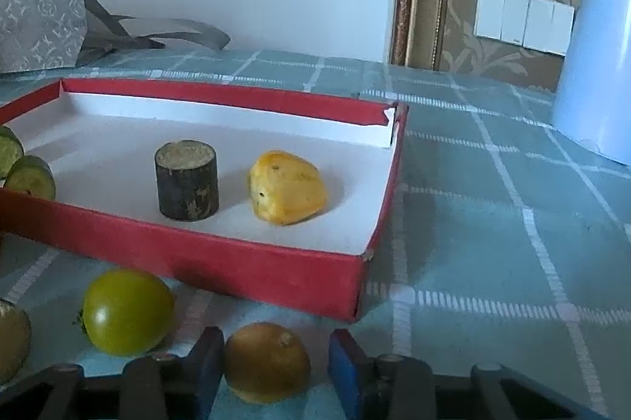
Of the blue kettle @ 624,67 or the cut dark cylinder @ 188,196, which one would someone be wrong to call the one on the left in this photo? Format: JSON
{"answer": "the blue kettle"}
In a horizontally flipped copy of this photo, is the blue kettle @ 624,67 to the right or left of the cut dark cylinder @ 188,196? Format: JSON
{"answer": "left"}
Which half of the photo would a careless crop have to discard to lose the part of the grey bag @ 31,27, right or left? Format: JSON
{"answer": "left"}
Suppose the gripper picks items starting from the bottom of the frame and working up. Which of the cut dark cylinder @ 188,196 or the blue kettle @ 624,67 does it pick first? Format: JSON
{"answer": "the cut dark cylinder"}
